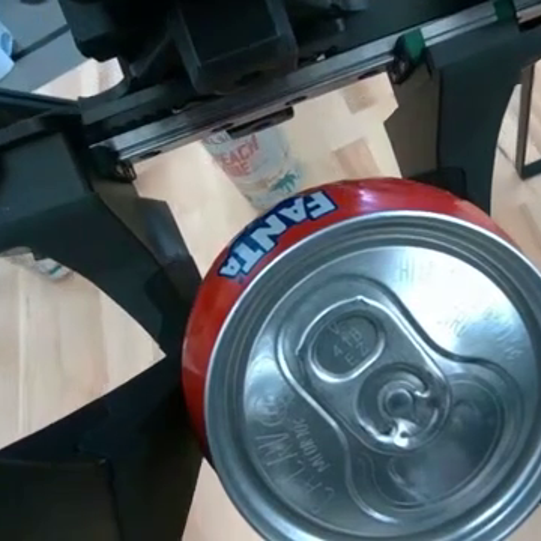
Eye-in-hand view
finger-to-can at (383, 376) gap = 3.7 cm
